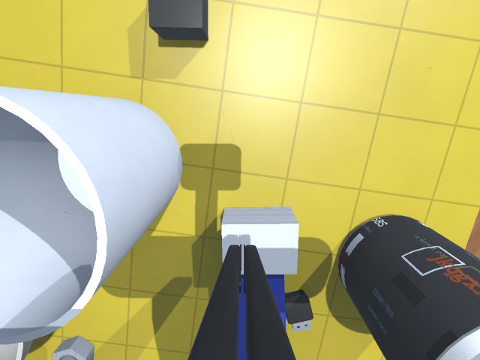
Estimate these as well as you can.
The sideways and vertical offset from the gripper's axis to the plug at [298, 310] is 4 centimeters right and 8 centimeters down.
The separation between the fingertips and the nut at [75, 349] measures 18 centimeters.
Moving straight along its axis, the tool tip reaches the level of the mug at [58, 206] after 3 centimeters.
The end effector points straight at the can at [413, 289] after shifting 8 centimeters right and 1 centimeter down.
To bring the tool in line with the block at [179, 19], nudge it left.
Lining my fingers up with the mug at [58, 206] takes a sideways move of 12 centimeters left.
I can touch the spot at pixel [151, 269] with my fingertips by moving 7 centimeters left, 5 centimeters down and 6 centimeters forward.
